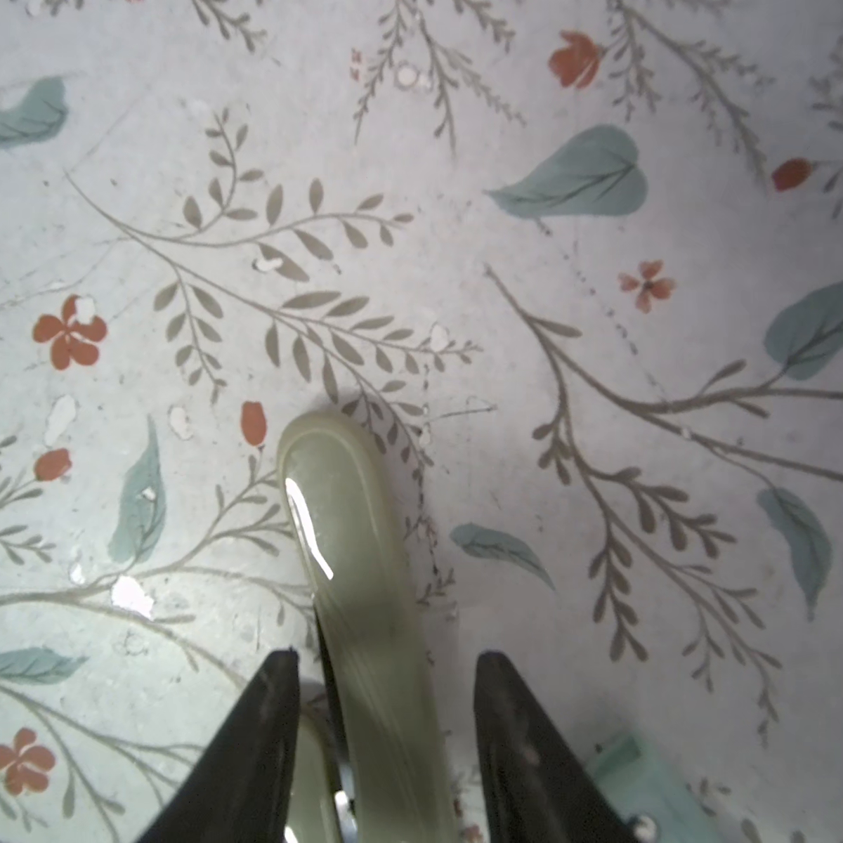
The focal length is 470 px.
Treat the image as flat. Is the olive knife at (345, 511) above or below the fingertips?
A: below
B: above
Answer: B
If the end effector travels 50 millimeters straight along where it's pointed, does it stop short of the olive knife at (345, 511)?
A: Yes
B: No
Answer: B
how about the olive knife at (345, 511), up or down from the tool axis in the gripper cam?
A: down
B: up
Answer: B
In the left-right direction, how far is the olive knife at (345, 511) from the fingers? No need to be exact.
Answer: Left: 9 millimeters.
